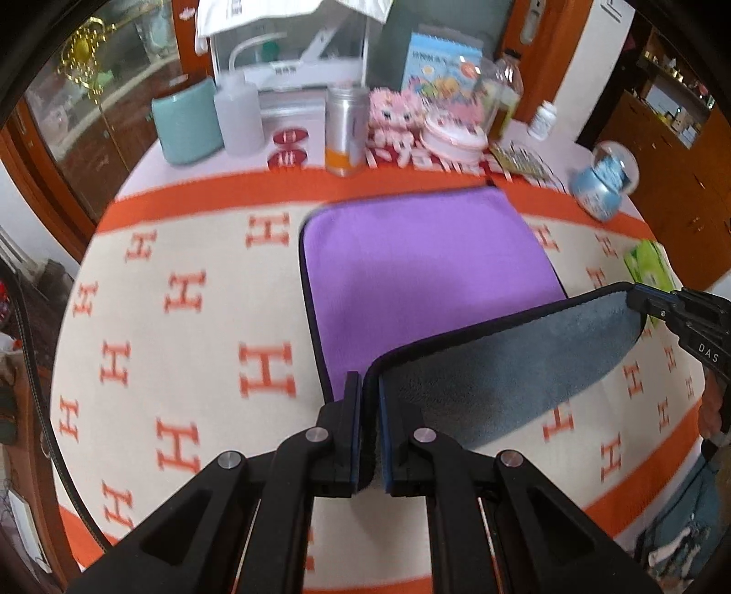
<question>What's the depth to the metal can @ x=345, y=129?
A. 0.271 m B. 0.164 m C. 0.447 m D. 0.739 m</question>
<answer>A. 0.271 m</answer>
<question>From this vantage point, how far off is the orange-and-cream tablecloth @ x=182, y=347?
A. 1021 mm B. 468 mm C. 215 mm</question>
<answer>C. 215 mm</answer>
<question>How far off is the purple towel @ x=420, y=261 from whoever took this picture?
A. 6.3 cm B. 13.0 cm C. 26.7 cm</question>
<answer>C. 26.7 cm</answer>
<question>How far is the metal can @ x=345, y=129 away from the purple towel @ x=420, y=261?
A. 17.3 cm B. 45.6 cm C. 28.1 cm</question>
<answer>A. 17.3 cm</answer>
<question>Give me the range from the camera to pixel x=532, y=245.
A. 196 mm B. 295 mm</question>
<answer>B. 295 mm</answer>
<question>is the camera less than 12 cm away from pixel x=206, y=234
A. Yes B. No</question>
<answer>B. No</answer>
